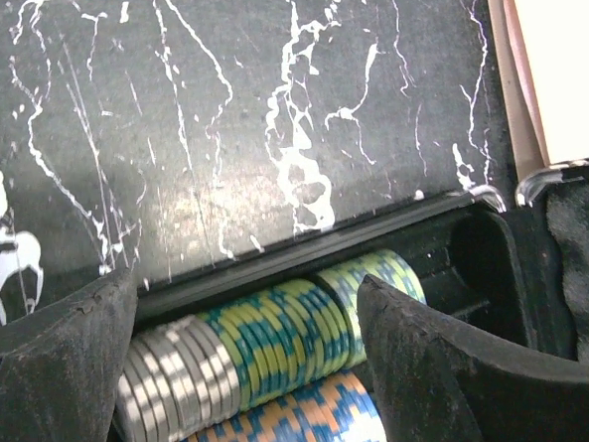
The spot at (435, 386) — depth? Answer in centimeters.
Measured from the camera, the spot at (435, 386) is 8.9 centimeters away.

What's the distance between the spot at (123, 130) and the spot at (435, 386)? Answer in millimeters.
The segment joining the spot at (123, 130) and the spot at (435, 386) has a length of 148 millimeters.

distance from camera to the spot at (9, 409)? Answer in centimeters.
In this image, the depth of the spot at (9, 409) is roughly 6.6 centimeters.

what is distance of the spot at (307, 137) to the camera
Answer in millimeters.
Measured from the camera, the spot at (307, 137) is 205 millimeters away.

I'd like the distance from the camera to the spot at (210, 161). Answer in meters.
The spot at (210, 161) lies at roughly 0.187 meters from the camera.

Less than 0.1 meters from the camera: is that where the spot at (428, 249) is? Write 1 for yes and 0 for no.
0

